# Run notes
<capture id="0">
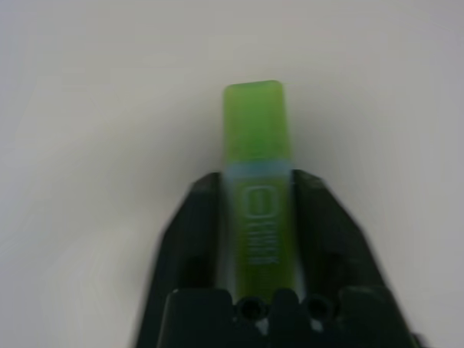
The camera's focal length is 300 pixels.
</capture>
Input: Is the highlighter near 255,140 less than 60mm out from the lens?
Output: No.
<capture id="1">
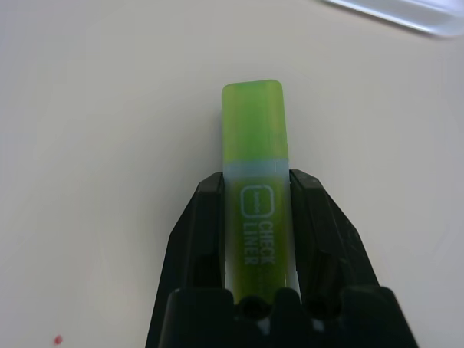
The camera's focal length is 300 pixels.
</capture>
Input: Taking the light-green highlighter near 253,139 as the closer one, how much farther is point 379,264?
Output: Estimated 30mm.
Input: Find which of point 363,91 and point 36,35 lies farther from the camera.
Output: Probably point 36,35.
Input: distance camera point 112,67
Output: About 181mm.
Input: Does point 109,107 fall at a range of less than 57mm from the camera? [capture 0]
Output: No.
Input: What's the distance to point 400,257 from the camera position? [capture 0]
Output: Roughly 104mm.
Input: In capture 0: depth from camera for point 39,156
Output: It's about 139mm away.
